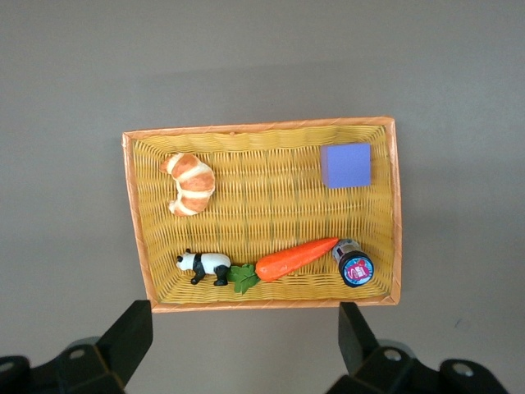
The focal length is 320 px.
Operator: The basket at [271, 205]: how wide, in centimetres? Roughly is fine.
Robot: about 28 cm
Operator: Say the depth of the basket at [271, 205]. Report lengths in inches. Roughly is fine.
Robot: about 21 in
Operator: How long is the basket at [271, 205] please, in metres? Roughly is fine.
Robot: about 0.40 m
